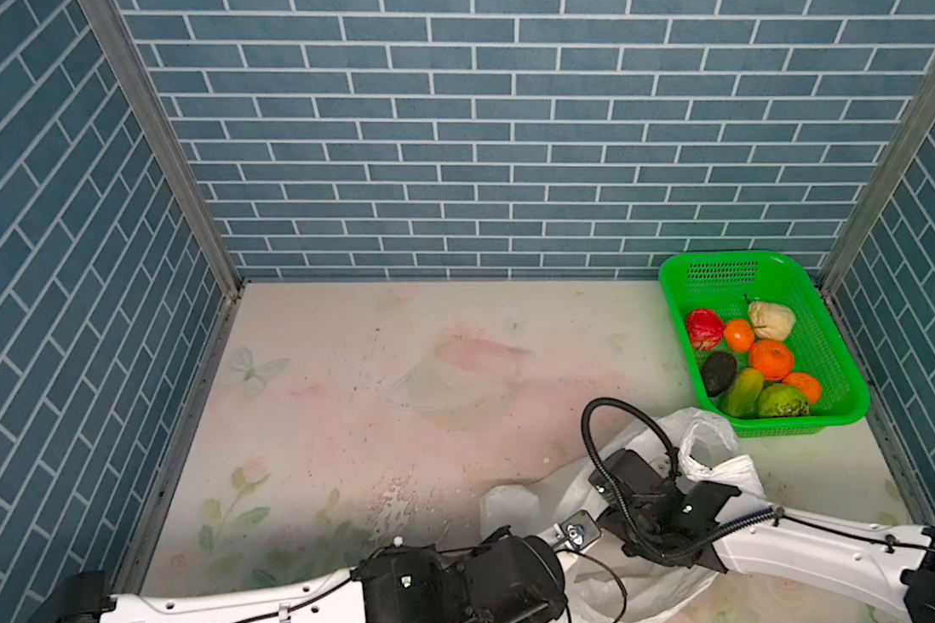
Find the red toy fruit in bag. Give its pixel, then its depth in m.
(706, 329), 1.085 m
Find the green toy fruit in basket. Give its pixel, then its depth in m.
(775, 399), 0.986 m
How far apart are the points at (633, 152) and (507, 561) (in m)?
0.770
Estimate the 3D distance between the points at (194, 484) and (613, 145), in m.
0.858
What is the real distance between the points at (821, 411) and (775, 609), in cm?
34.7
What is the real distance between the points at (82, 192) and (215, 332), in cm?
42.5
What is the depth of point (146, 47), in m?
0.923
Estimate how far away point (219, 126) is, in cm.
101.7
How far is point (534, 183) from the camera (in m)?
1.103
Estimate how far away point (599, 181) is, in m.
1.104
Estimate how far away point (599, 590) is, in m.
0.821
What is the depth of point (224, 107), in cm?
99.1
